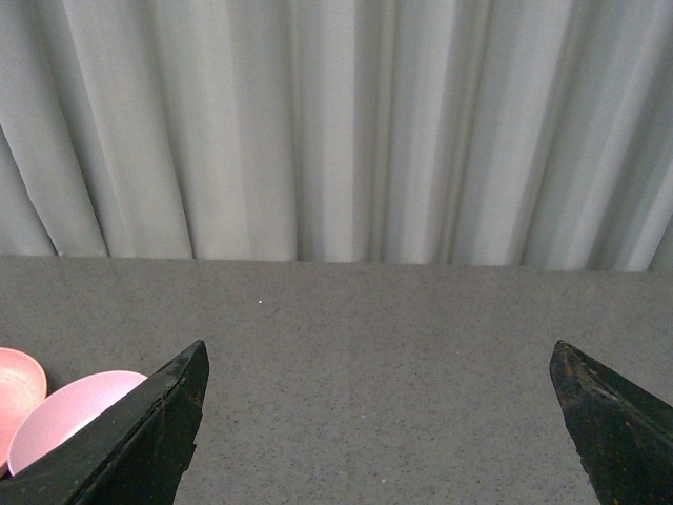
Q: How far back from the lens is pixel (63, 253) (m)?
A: 0.698m
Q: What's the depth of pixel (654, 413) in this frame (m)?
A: 0.073m
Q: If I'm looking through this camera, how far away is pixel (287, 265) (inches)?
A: 27.6in
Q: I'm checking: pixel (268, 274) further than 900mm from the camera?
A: no
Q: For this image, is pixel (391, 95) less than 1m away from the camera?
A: yes
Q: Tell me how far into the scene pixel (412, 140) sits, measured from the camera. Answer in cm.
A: 62.5cm
